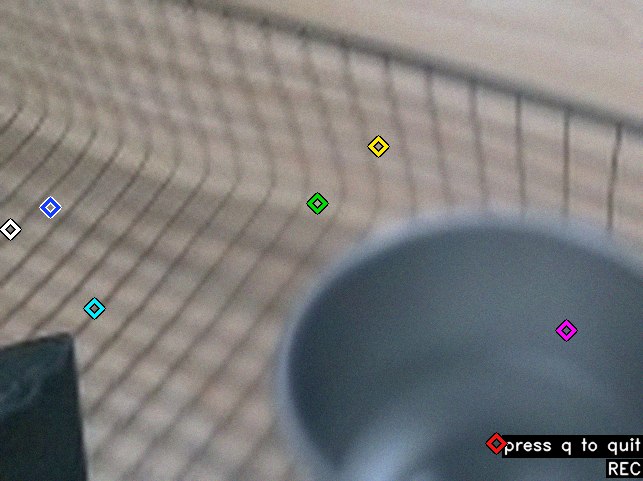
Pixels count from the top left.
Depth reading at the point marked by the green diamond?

About 33.2 centimeters.

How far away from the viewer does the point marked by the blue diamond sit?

About 35.0 centimeters.

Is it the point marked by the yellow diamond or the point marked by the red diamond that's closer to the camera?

The point marked by the red diamond.

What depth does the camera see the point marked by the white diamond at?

About 34.4 centimeters.

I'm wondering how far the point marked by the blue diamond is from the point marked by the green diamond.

About 9.7 centimeters.

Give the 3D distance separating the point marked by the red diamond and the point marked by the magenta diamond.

About 3.7 centimeters.

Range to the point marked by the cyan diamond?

About 31.0 centimeters.

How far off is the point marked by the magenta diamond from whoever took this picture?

About 21.0 centimeters.

